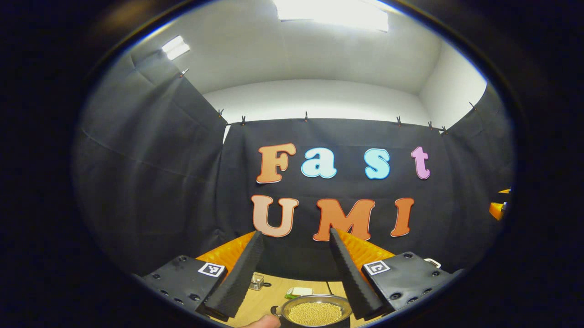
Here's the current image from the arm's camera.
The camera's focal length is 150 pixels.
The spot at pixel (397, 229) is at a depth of 570 millimeters.
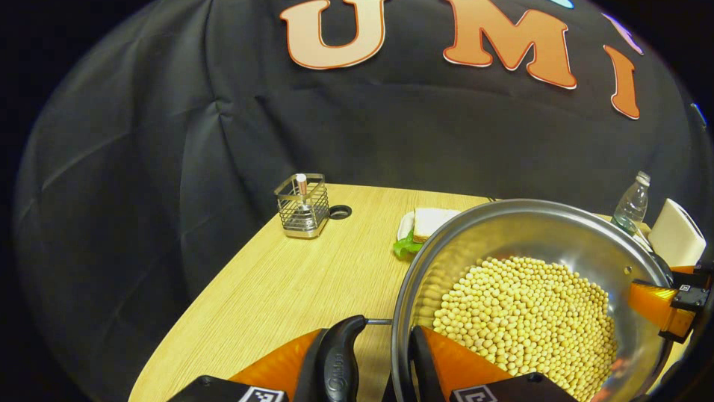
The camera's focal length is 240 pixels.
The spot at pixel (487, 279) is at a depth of 176 millimeters.
